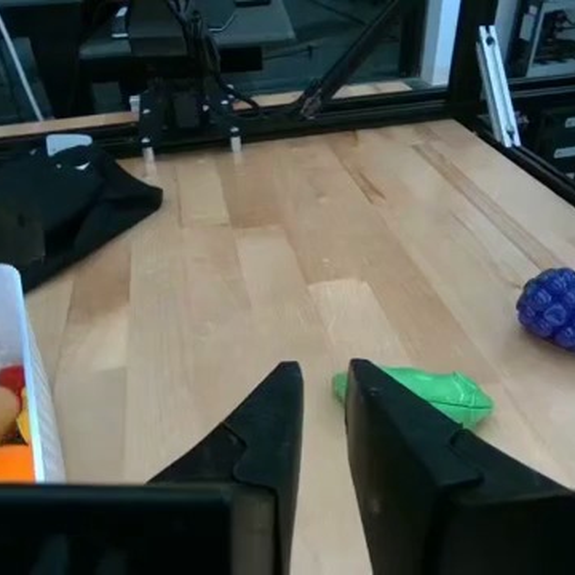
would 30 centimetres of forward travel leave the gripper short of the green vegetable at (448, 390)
No.
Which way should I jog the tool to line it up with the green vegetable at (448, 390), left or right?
Right.
